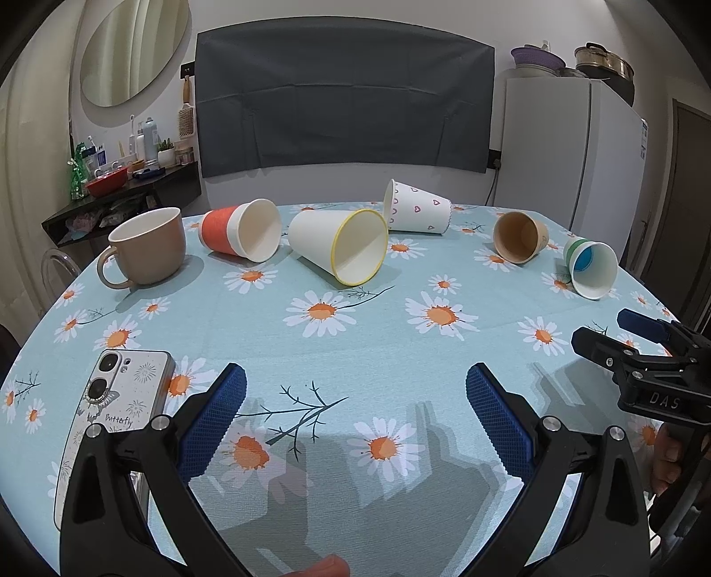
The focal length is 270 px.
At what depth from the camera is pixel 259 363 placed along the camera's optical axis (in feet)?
0.60

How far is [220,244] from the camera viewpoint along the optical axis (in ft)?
0.94

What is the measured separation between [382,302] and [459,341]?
7.9 cm

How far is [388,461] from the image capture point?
128 millimetres

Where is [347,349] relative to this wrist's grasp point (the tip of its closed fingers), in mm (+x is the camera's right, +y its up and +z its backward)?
(-5, -10, -70)

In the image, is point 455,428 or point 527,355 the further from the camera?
point 527,355

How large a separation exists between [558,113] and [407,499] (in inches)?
43.96

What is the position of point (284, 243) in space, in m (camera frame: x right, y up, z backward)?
(-0.093, 0.060, -0.351)

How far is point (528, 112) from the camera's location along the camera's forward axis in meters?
0.75

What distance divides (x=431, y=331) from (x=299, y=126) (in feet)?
2.99

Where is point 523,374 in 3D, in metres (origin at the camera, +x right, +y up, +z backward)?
(0.130, -0.066, -0.176)

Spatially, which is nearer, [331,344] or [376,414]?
[376,414]

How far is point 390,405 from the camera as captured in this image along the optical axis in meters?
0.16

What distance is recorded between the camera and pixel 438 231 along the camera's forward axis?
379 mm

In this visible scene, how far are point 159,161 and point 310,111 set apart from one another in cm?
59.6

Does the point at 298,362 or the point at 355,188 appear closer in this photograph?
the point at 298,362

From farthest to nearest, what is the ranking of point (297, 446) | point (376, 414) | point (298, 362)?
point (298, 362)
point (376, 414)
point (297, 446)

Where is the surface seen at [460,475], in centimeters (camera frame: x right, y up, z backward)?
(5.8, -10.3, -11.7)

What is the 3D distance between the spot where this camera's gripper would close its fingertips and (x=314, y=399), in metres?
0.05

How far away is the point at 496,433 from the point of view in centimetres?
7.8

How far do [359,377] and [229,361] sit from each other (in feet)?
0.31

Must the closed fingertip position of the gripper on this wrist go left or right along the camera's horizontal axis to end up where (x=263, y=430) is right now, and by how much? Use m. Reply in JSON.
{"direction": "left", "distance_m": 0.054}

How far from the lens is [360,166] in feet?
3.14

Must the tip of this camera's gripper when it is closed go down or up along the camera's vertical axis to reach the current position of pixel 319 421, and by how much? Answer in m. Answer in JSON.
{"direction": "down", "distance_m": 0.044}

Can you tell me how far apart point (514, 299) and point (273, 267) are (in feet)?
0.88

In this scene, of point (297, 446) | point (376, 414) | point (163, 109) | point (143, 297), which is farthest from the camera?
point (163, 109)

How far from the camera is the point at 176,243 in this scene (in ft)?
0.86
